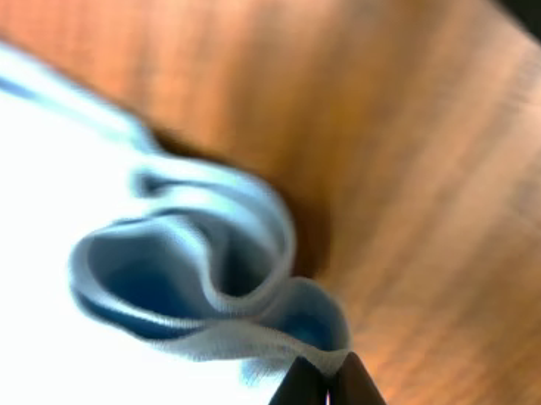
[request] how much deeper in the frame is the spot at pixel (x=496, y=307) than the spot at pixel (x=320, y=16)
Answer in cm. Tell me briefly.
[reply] Around 2.7 cm, I think.
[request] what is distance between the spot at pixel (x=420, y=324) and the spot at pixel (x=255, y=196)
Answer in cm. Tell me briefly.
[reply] Around 5.1 cm.
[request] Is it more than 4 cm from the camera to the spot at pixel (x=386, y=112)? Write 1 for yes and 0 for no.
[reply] 1
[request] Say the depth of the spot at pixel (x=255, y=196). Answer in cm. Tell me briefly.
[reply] It's 9.6 cm away.
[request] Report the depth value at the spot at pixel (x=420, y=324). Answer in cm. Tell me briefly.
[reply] Close to 11.1 cm.
